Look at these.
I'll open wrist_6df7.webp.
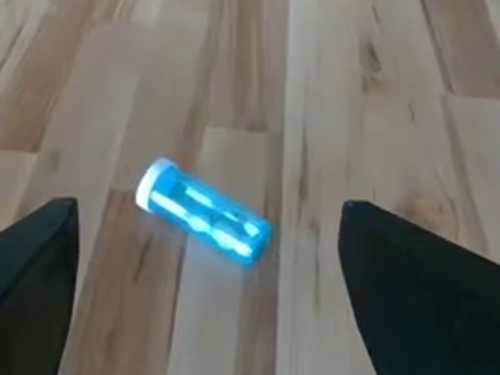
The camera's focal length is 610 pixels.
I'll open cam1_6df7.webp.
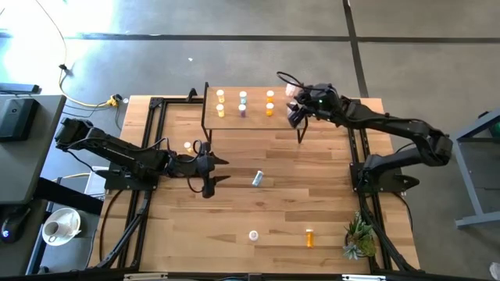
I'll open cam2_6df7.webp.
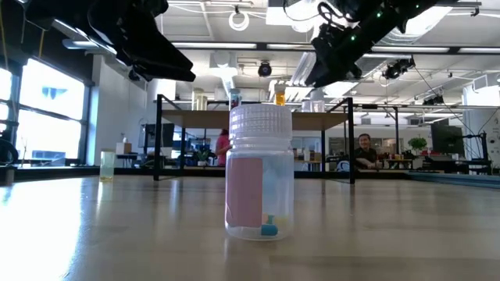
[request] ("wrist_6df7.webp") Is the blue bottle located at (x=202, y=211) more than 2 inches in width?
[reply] No
